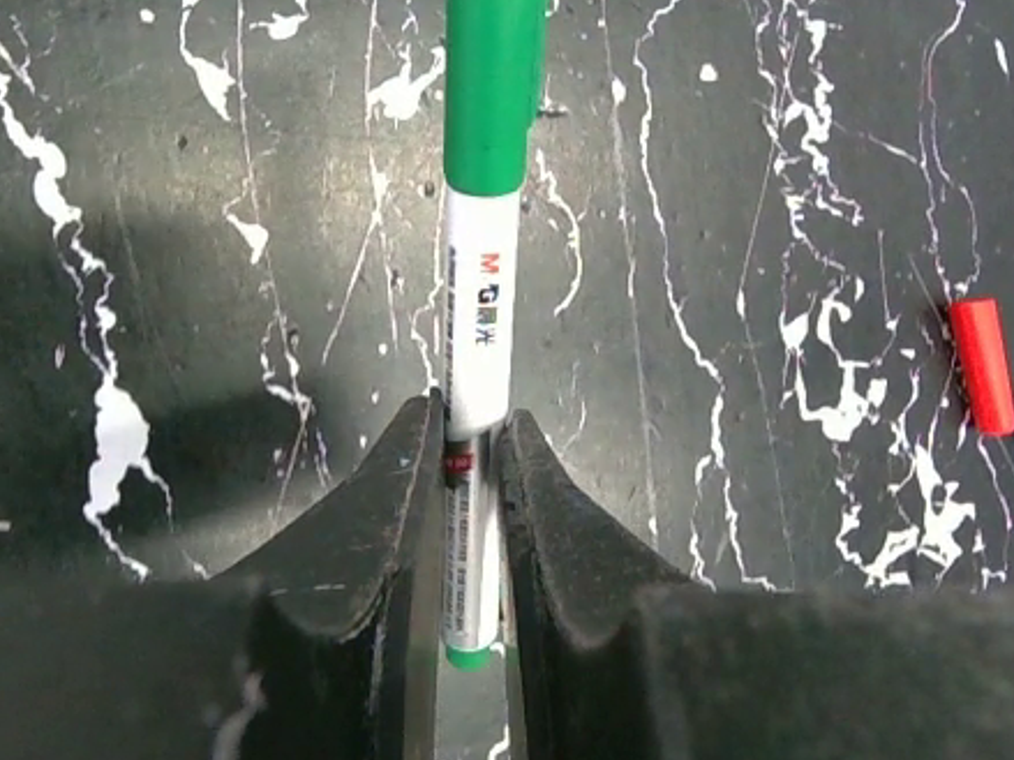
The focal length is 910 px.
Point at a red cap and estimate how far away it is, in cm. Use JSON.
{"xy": [973, 315], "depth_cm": 25.5}
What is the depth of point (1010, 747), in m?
0.030
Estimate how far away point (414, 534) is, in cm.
9.3
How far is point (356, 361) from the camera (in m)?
0.208
